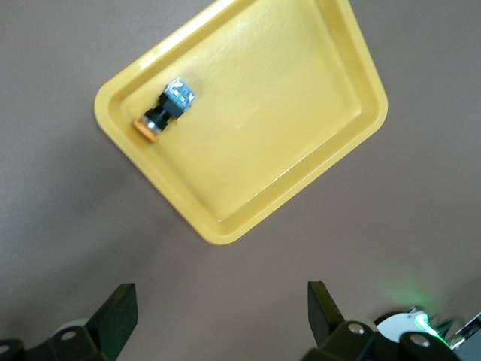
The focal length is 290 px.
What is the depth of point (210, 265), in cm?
45.9
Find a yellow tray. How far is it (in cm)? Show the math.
Position in the image: (248, 113)
Edge pixels: (148, 179), (356, 19)
Apparent span = √((356 − 148)² + (179 − 19)²) = 262 px
Actual span ≈ 33.4 cm
Distance = focal length × actual span ÷ apparent span = 290 × 33.4 ÷ 262 = 37.0 cm
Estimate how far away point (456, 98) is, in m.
0.484
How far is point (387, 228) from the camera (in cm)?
53.7
